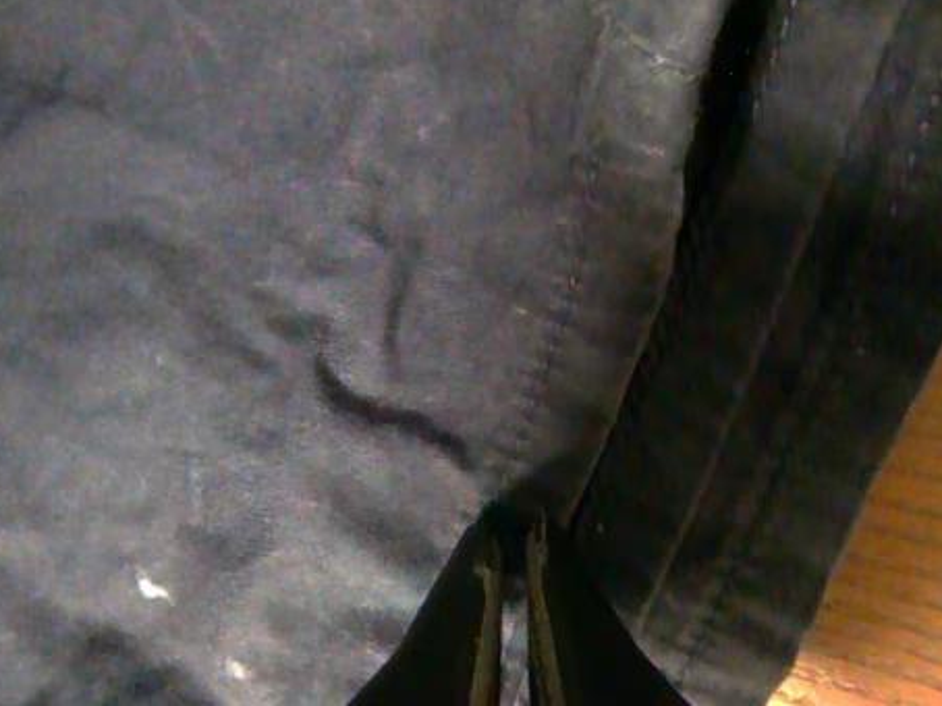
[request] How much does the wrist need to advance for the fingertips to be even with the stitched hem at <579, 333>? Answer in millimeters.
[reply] 14 millimeters.
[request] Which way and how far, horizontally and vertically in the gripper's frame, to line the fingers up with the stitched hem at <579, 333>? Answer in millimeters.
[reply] Right by 10 millimeters and up by 31 millimeters.
